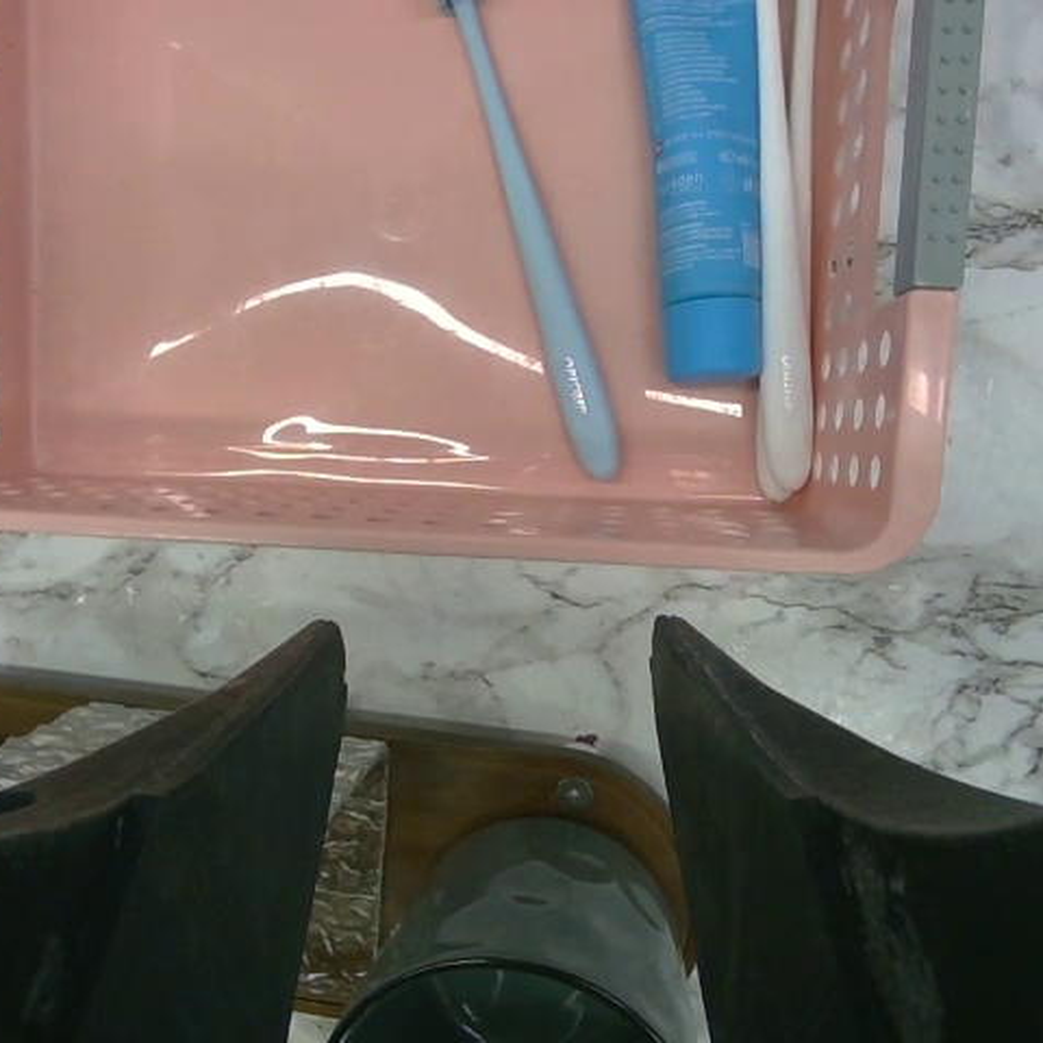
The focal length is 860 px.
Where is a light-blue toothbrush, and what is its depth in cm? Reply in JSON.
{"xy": [574, 370], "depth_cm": 26.8}
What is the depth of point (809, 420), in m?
0.258
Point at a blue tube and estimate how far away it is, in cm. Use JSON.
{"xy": [694, 42], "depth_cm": 24.6}
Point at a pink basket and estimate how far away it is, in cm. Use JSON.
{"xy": [211, 294], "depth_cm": 29.0}
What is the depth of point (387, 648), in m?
0.298
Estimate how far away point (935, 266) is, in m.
0.188
